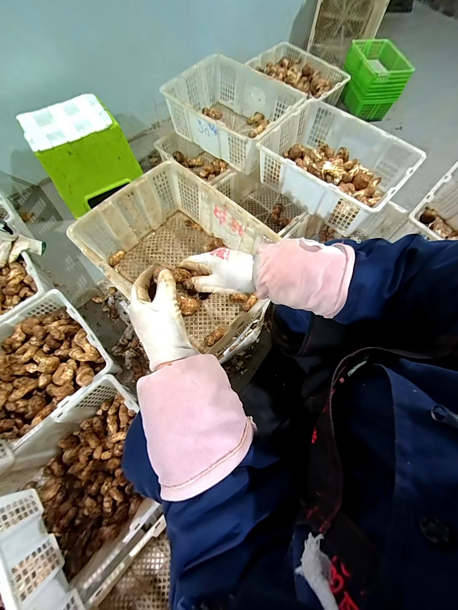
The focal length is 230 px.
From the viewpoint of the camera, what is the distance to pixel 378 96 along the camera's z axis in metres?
1.276

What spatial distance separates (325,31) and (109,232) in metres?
2.107

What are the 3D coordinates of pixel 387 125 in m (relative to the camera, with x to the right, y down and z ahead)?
(0.993, -1.124, 1.444)

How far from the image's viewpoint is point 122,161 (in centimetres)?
100.6

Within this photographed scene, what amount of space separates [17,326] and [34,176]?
0.860 m

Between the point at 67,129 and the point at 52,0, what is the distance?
69.7 cm

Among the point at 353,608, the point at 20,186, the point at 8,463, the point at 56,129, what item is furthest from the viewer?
the point at 20,186

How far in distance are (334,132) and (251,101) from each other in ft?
1.448

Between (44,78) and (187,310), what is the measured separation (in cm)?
175.3

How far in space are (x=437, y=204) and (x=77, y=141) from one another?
1357mm

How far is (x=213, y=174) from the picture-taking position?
109.4 cm

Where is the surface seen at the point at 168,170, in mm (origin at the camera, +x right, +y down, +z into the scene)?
(-177, -390, 670)

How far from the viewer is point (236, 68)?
1.039 meters

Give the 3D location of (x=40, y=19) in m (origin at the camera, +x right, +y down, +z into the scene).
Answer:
(-0.870, -1.319, 1.063)

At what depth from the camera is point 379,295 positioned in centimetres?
30.7

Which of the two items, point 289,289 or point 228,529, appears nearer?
point 228,529

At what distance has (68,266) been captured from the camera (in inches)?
39.34

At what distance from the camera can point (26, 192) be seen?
3.717ft

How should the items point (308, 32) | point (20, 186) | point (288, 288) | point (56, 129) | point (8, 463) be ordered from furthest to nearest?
point (308, 32)
point (20, 186)
point (56, 129)
point (8, 463)
point (288, 288)

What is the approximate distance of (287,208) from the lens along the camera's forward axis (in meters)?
1.086

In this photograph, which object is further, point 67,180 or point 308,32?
point 308,32

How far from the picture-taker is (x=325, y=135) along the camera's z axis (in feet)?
3.217
